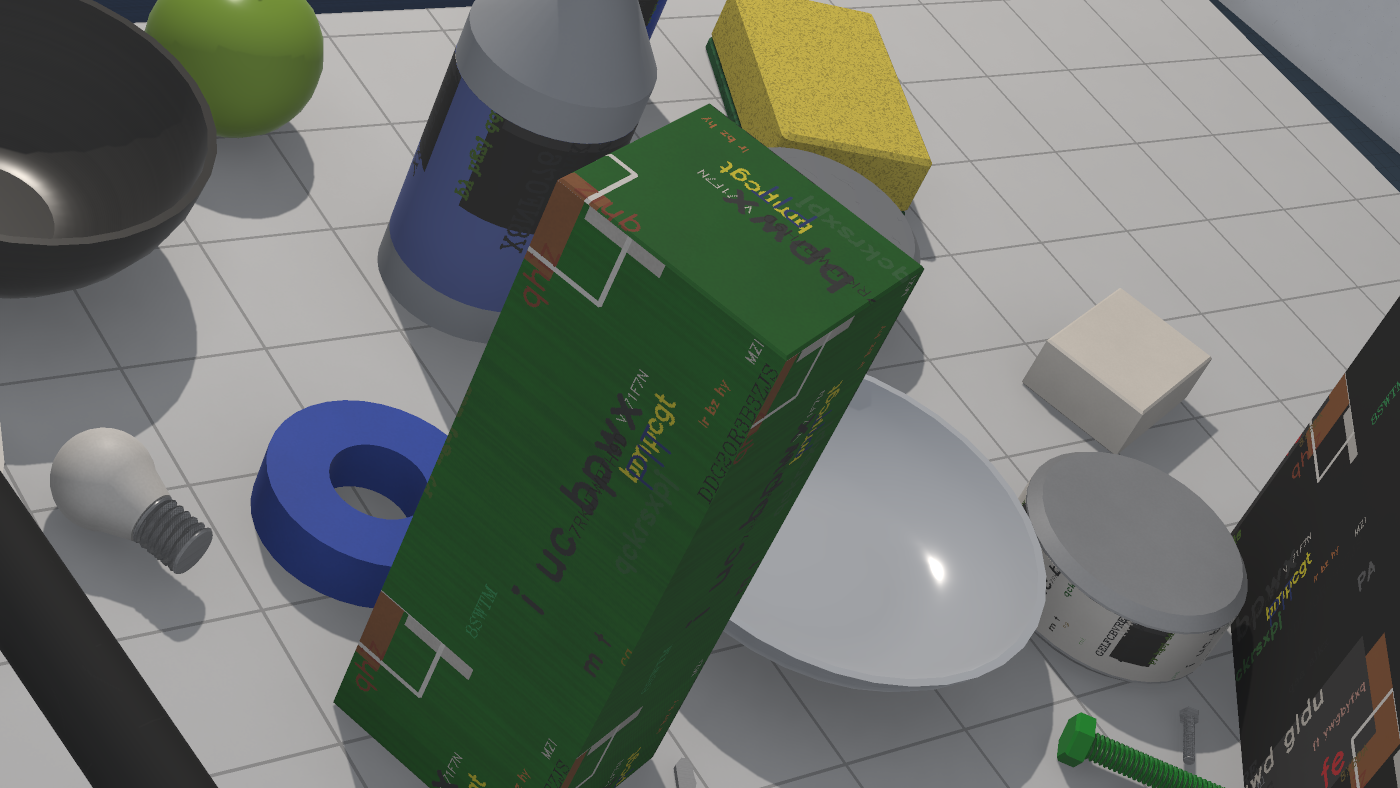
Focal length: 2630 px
- I'd like the distance from the camera to the can at x=1131, y=567. [metres]
- 0.893 m
- How far does the box at x=621, y=460 sit from pixel x=588, y=377? [metres]
- 0.023 m
- Would you say the box at x=621, y=460 or the block at x=1116, y=370 is farther from the camera?
- the block
